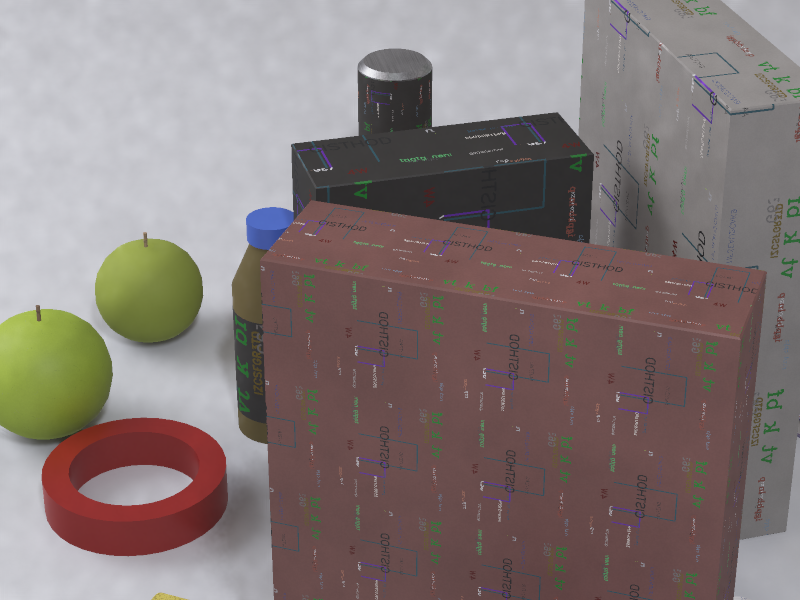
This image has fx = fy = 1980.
**Question:** How far into the scene is pixel (x=254, y=434), counting from the camera? Give it in feet. Roughly is fine.
**Answer:** roughly 4 ft

**Question:** Pixel (x=407, y=200) and pixel (x=60, y=117): which one is nearer to the camera?
**Answer:** pixel (x=407, y=200)

**Question:** distance from pixel (x=171, y=244) to pixel (x=407, y=200)? Give it in feet. Roughly is fine.
**Answer:** roughly 1 ft

**Question:** What's nearer the camera in this picture, pixel (x=759, y=384) or pixel (x=171, y=244)?
**Answer:** pixel (x=759, y=384)

**Question:** Need to know if pixel (x=175, y=226) is further from the camera than pixel (x=561, y=193). Answer yes or no.
**Answer:** yes

**Question:** Let me check the distance from pixel (x=759, y=384) to pixel (x=254, y=434). Give it in feet. Roughly is fine.
**Answer:** roughly 1 ft

